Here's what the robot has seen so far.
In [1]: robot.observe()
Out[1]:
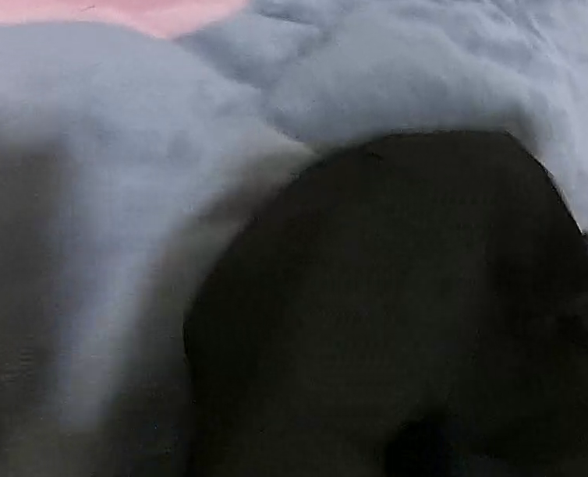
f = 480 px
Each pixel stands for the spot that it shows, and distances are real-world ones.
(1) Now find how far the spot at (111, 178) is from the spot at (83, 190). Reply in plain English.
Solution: Estimated: 0.4 in.
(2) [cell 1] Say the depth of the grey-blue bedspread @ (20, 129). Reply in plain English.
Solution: About 4.5 in.
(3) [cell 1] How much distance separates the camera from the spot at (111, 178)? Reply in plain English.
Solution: The depth is 5.0 in.
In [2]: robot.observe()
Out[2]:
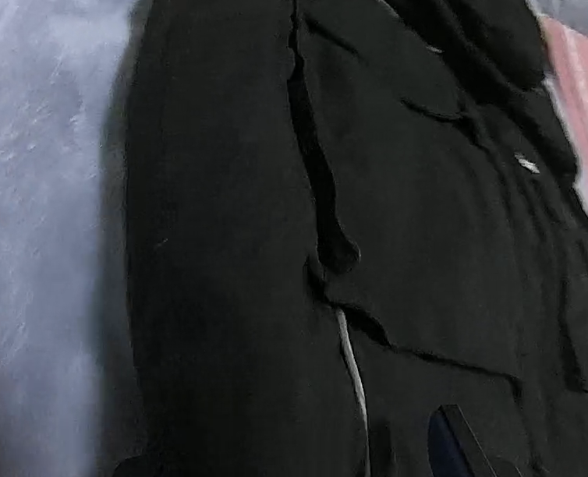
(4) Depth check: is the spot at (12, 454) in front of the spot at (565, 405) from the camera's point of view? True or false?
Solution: True
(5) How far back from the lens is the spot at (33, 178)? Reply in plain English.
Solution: Roughly 3.9 in.
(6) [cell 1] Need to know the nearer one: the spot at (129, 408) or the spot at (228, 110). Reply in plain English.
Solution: I'd say the spot at (129, 408).
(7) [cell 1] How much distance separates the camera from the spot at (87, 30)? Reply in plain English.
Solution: It's about 5.4 in away.
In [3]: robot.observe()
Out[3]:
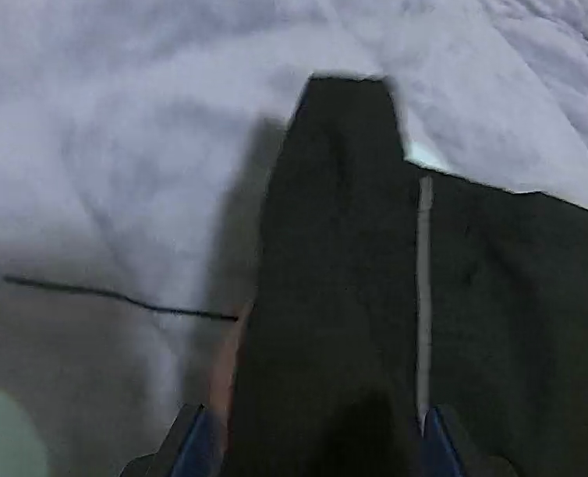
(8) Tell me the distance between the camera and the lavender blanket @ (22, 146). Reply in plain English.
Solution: The depth is 8.0 in.
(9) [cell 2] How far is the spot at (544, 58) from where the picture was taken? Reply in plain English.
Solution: About 15.1 in from the camera.
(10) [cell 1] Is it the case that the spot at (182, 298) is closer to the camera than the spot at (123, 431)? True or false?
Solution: False
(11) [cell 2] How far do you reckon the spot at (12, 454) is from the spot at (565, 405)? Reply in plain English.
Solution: It comes to 12.1 in.
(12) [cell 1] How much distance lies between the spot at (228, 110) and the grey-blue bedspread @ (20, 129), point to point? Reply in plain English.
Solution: Looks like 2.9 in.
